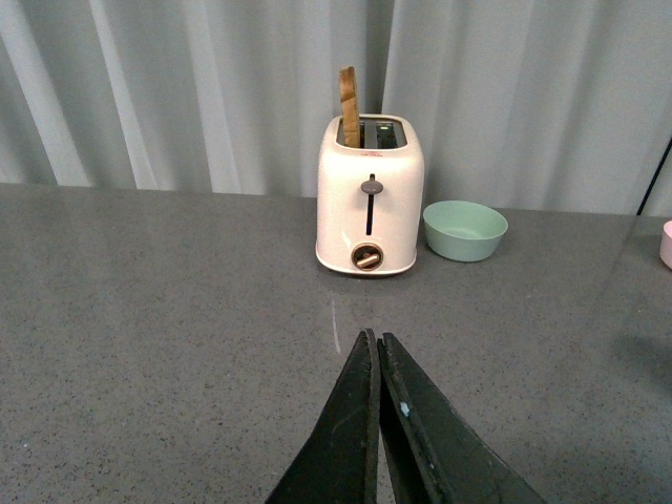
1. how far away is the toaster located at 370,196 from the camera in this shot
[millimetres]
Depth: 475 mm.
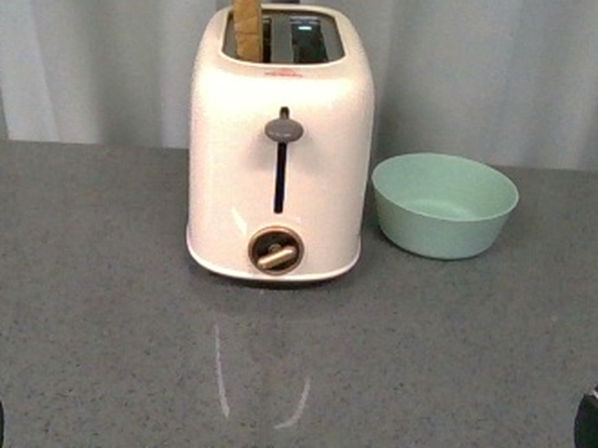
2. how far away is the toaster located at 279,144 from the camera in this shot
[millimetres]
Depth: 476 mm.
